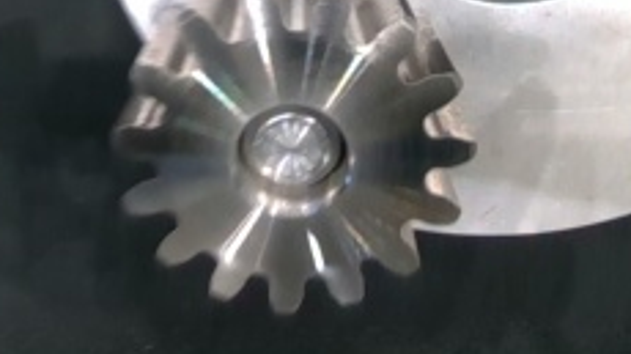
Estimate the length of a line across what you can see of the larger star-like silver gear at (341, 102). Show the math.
True size ≈ 4.2 cm
Edge pixels: (173, 214), (436, 39)
Size in pixels = sqrt((436 - 173)^2 + (214 - 39)^2) = 316 px
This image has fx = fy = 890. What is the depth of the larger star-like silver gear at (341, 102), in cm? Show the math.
Distance from the camera = focal length * true size / size in pixels = 890 * 4.2 / 316 = 11.8 cm
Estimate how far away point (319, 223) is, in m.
0.12
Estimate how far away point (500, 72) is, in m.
0.15
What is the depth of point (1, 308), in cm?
18.7
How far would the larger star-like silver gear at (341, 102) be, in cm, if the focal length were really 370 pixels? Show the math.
Distance from the camera = focal length * true size / size in pixels = 370 * 4.2 / 316 = 4.9 cm
